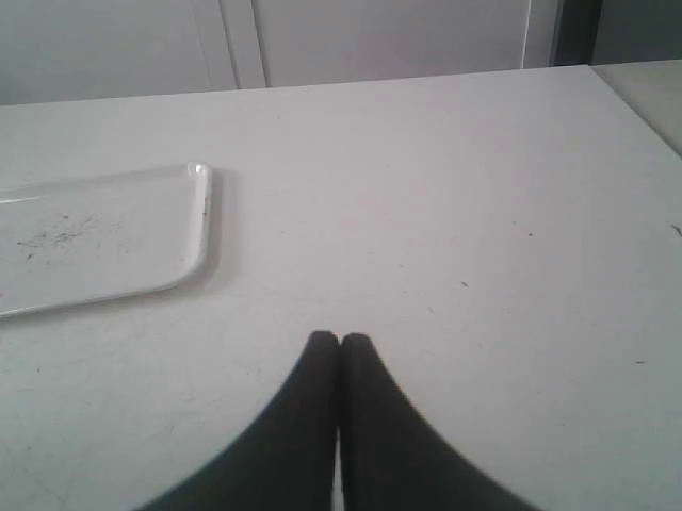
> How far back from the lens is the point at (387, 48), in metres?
1.103
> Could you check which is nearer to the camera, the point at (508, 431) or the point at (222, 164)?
point at (508, 431)
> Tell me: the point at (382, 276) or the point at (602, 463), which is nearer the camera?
point at (602, 463)
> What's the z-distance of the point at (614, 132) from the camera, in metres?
0.526
